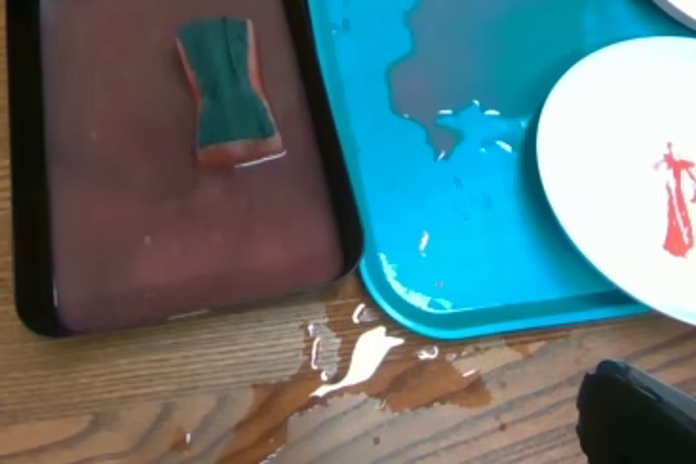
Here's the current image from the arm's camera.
The straight-line distance between the gripper tips and the reddish spill seen at <358, 373> is 25.9 centimetres.
